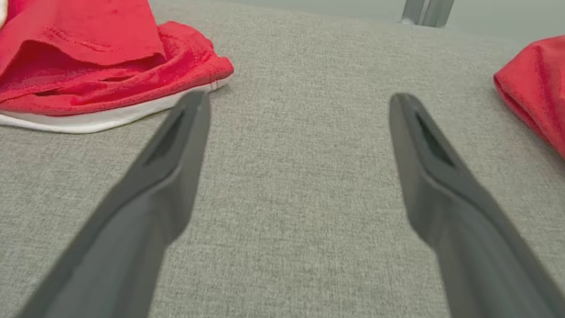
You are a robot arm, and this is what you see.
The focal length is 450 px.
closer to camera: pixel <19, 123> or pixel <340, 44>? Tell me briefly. Pixel <19, 123>, it seems.
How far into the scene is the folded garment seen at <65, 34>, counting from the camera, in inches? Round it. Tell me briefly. Close to 11 inches.
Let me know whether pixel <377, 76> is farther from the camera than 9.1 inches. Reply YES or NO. YES
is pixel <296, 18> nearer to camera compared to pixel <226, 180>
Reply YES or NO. NO
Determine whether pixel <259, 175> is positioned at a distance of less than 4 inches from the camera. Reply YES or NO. NO
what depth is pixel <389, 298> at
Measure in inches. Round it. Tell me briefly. Roughly 8 inches.
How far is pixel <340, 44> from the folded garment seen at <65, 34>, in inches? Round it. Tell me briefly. ~9 inches
